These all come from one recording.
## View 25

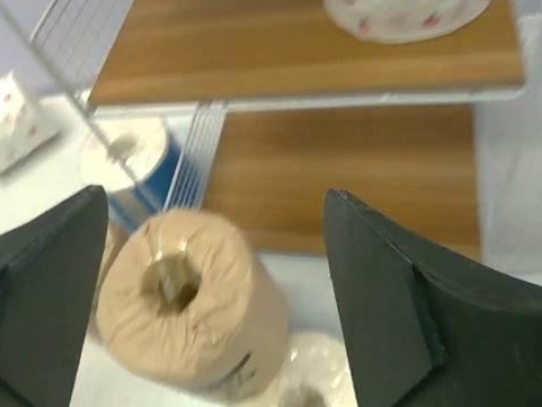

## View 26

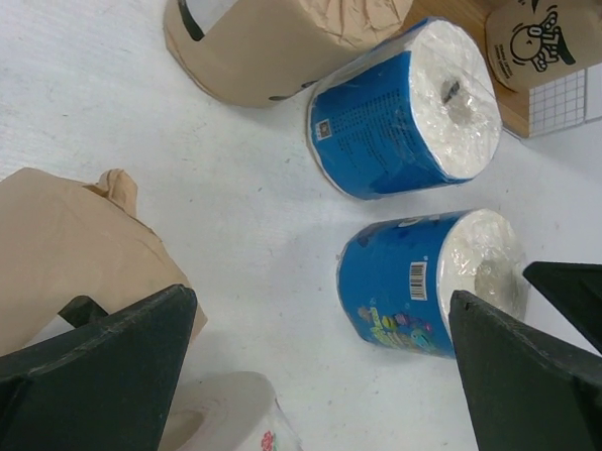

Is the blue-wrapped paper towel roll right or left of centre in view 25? left
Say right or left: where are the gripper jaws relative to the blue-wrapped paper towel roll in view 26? left
